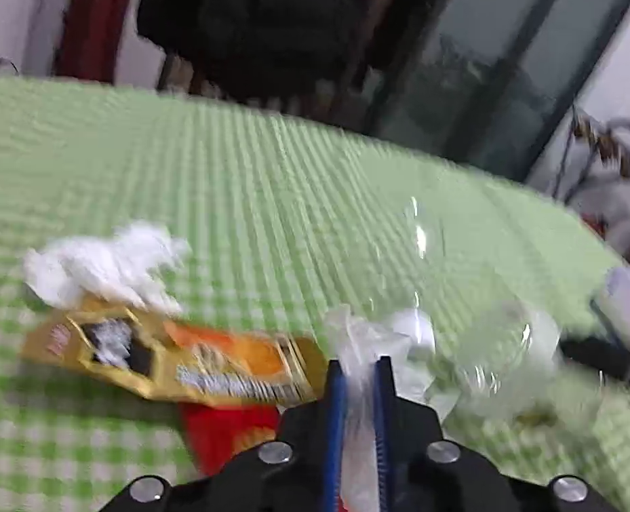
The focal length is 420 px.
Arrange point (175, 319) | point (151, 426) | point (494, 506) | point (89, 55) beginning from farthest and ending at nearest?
point (89, 55) → point (175, 319) → point (151, 426) → point (494, 506)

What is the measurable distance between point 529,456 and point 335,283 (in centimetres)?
16.0

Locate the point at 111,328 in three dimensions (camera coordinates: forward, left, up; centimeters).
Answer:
(15.5, 8.4, -2.9)

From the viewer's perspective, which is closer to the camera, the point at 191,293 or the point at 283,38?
the point at 191,293

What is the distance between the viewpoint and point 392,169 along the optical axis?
0.459m

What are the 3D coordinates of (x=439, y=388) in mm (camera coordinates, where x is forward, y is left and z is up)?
(219, -69, -74)

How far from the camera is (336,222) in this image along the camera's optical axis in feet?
1.050

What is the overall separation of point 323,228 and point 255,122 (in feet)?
0.597

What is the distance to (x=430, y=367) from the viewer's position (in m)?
0.230

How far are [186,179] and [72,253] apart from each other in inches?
5.06

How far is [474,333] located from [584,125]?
228.8cm

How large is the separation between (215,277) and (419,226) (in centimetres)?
21.1

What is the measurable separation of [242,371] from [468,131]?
239.7 cm

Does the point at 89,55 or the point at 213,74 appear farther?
the point at 89,55

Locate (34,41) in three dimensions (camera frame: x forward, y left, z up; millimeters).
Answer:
(1103, 1034, 773)

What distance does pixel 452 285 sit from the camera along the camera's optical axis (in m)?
0.313

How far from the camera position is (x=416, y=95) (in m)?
2.024

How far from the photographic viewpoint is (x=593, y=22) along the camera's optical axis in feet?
5.994

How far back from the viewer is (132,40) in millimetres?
1311

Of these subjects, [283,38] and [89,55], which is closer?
[283,38]

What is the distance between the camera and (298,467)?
0.077m

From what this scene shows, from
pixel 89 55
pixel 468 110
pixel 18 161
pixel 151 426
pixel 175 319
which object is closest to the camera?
pixel 151 426

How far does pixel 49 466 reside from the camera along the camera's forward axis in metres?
0.115
